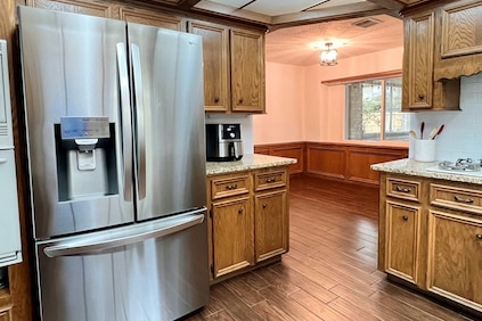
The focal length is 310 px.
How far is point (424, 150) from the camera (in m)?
2.594
